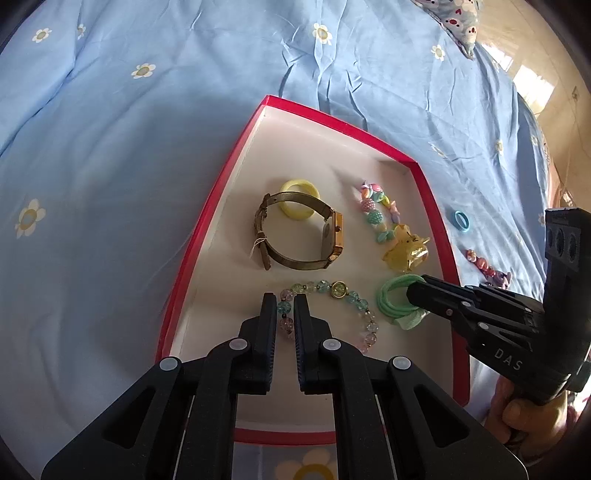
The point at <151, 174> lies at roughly 17 centimetres from the camera.
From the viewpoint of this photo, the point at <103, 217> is 14 centimetres away.
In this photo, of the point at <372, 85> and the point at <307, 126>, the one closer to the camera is the point at <307, 126>.
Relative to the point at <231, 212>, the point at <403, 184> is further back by 9 centimetres.
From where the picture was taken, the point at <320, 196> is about 19 centimetres away.
